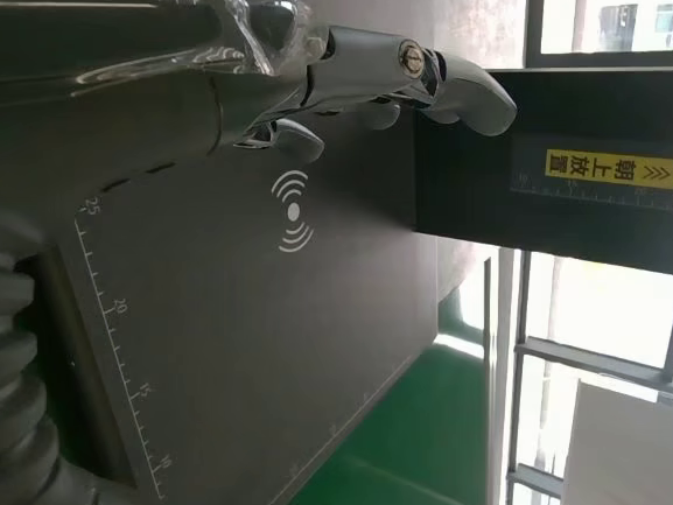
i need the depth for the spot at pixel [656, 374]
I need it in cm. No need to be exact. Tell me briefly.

From where the picture was taken, the spot at pixel [656, 374] is about 262 cm away.

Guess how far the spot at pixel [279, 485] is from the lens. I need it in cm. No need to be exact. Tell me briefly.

The range from the camera to the spot at pixel [279, 485] is 36 cm.

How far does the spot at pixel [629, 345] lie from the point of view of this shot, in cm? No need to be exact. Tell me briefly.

From where the picture was taken, the spot at pixel [629, 345] is about 271 cm away.

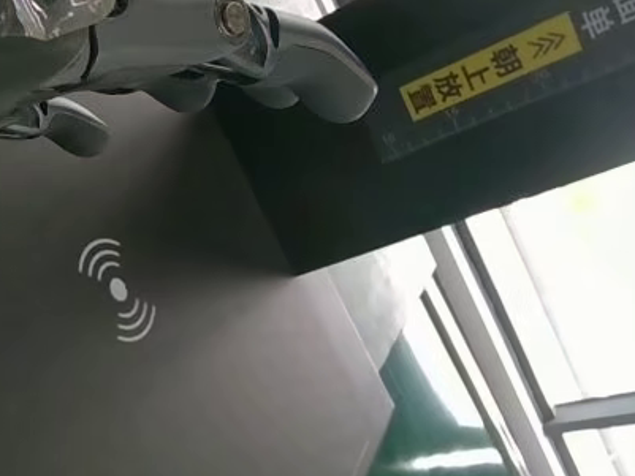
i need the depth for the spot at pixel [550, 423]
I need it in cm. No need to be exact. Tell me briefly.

From where the picture was taken, the spot at pixel [550, 423] is about 313 cm away.

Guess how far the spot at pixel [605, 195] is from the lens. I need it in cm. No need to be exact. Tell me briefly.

The range from the camera to the spot at pixel [605, 195] is 276 cm.

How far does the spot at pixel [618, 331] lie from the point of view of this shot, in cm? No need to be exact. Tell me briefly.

From where the picture was taken, the spot at pixel [618, 331] is about 292 cm away.

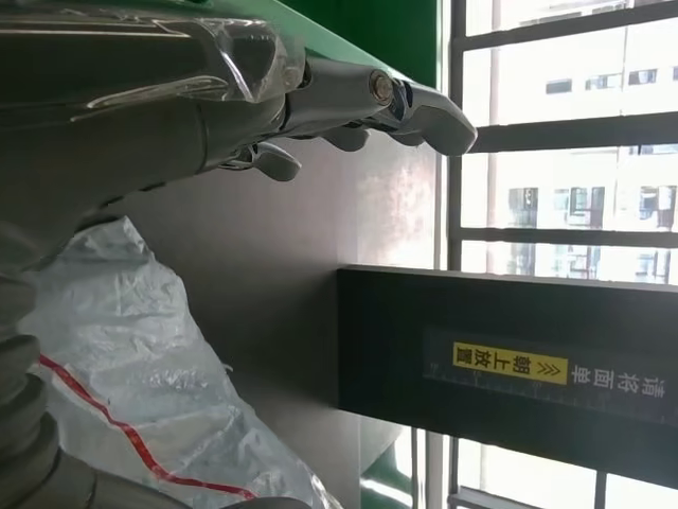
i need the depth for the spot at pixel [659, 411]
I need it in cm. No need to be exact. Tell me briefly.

From where the picture was taken, the spot at pixel [659, 411] is about 30 cm away.

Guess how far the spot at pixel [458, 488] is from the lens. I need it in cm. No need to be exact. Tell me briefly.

The range from the camera to the spot at pixel [458, 488] is 295 cm.

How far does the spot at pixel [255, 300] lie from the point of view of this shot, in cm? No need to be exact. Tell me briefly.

From where the picture was taken, the spot at pixel [255, 300] is about 34 cm away.

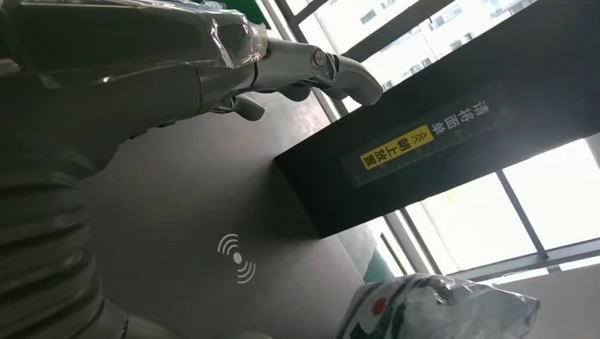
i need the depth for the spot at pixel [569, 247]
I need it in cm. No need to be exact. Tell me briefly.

From where the picture was taken, the spot at pixel [569, 247] is about 235 cm away.

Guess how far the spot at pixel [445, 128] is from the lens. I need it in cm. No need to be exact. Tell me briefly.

The range from the camera to the spot at pixel [445, 128] is 34 cm.

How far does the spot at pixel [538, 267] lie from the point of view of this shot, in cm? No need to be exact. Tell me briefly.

From where the picture was taken, the spot at pixel [538, 267] is about 244 cm away.

